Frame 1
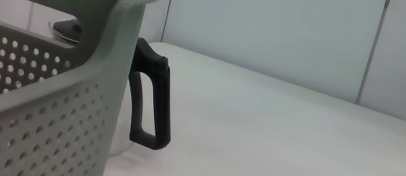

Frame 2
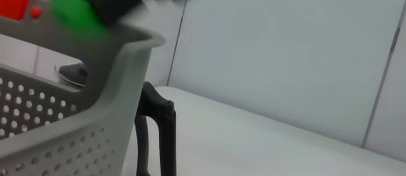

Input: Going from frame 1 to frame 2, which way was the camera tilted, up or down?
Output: up
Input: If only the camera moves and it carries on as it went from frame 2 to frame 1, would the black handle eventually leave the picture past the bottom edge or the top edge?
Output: the top edge
